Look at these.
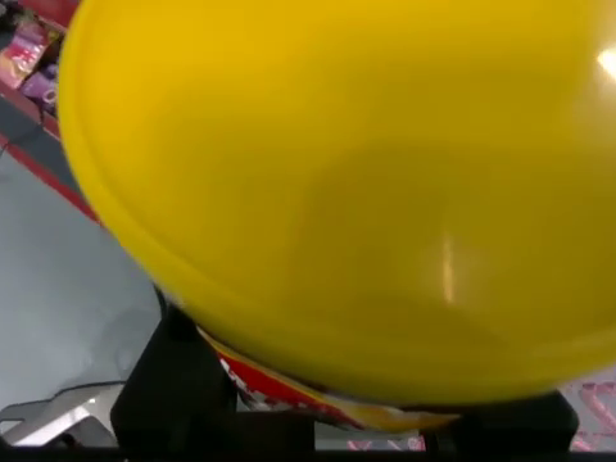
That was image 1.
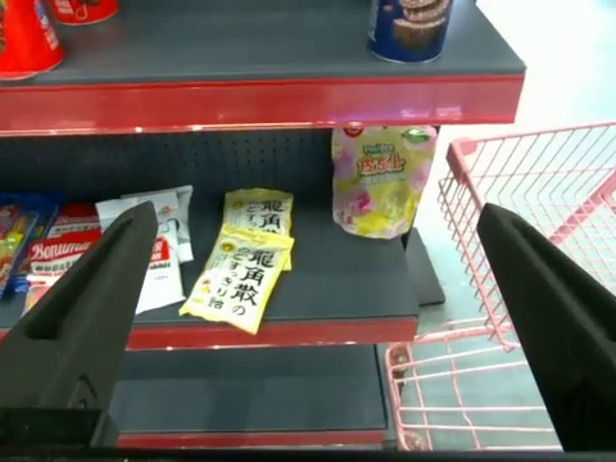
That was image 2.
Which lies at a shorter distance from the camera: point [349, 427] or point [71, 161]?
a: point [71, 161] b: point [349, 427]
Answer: a: point [71, 161]
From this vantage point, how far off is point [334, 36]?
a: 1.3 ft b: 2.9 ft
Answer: a: 1.3 ft
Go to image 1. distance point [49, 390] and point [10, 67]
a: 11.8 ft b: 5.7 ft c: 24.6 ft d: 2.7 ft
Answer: d: 2.7 ft
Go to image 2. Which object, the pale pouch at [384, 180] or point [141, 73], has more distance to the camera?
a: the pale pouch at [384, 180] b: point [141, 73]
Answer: a: the pale pouch at [384, 180]
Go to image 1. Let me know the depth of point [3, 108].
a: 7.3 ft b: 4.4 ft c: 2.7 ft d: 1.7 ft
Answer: b: 4.4 ft
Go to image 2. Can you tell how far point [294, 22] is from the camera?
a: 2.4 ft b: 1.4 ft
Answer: b: 1.4 ft
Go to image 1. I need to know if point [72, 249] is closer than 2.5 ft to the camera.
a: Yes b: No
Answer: b: No
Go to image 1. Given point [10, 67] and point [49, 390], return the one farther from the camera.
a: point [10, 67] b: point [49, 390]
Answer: b: point [49, 390]
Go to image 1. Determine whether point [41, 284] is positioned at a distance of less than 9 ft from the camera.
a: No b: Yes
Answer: b: Yes
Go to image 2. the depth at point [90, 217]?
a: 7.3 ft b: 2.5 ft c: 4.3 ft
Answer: b: 2.5 ft
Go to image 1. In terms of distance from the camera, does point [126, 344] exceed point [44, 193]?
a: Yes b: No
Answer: b: No
